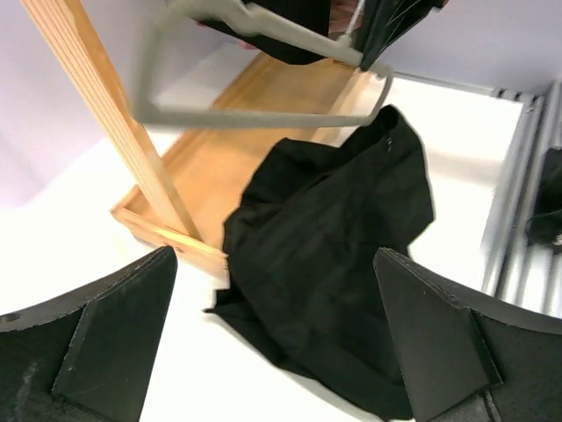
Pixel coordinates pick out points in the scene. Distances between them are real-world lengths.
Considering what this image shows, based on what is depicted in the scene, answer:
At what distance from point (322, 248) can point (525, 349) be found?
32.6 cm

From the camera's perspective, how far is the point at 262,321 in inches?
14.19

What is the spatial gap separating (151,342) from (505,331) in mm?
109

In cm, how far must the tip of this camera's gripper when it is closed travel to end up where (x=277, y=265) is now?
21.1

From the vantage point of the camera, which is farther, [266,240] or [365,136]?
[365,136]

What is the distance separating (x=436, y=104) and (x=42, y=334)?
0.721 m

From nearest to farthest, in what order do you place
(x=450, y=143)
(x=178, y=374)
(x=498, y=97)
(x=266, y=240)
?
(x=266, y=240)
(x=178, y=374)
(x=450, y=143)
(x=498, y=97)

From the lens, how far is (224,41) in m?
0.880

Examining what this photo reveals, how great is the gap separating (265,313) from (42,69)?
53.7 cm

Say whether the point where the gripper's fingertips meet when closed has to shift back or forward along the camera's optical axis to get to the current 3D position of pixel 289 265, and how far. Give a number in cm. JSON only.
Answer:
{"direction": "forward", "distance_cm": 21.5}

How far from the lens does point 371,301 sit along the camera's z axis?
371mm

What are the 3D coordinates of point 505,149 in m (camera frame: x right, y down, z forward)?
(0.375, -0.109, 0.569)

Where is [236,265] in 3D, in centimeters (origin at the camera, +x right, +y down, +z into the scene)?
(-4.7, 5.3, 35.6)

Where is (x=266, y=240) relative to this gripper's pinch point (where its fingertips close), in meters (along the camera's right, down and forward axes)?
(-0.014, 0.008, 0.204)

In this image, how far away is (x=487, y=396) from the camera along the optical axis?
0.072 m

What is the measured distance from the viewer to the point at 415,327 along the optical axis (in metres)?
0.109

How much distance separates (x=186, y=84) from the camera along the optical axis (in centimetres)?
78.6

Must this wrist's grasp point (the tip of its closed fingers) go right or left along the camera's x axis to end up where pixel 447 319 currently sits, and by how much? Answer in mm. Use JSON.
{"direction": "right", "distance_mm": 45}

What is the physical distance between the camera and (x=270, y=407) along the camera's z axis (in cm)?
37.8

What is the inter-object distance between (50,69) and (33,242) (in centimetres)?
28.5

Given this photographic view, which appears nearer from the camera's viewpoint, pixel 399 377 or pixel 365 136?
pixel 399 377

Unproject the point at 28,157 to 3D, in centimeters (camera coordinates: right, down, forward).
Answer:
(-43.4, -9.6, 57.9)

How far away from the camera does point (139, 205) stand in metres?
0.538

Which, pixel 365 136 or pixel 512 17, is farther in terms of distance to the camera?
pixel 512 17

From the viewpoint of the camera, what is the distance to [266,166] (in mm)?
483

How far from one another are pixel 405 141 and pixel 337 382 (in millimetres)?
304

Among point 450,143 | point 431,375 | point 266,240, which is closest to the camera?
point 431,375
